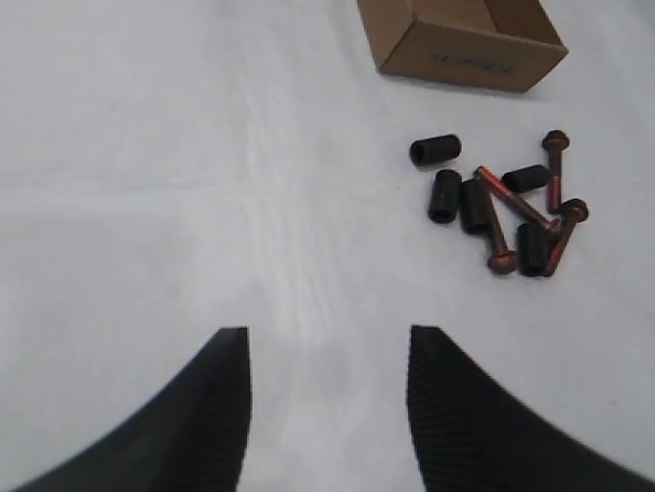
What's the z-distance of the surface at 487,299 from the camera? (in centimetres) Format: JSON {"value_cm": 35.5}
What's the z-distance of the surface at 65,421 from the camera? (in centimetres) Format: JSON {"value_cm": 23.2}
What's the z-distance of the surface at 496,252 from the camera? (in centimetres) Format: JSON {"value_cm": 36.2}
